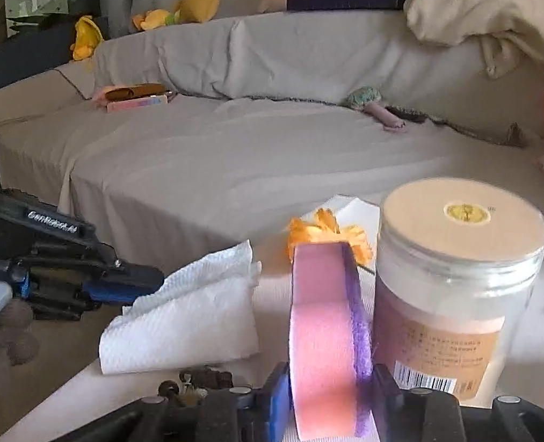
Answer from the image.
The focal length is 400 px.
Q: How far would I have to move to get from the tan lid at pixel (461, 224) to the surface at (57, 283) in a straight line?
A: That's roughly 283 millimeters.
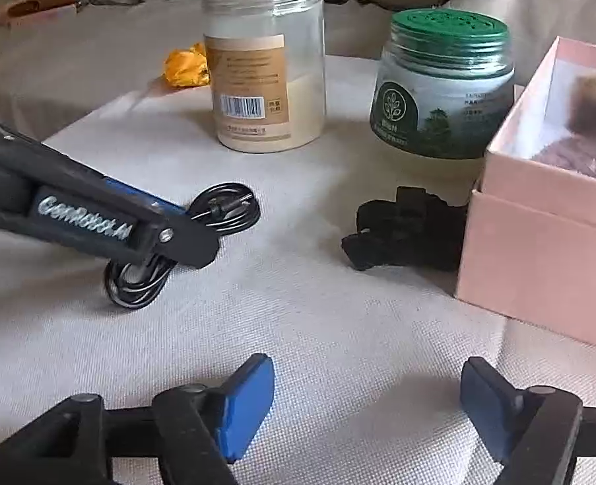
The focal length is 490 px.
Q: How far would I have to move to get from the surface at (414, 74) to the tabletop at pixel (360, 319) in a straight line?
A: That's roughly 129 millimeters.
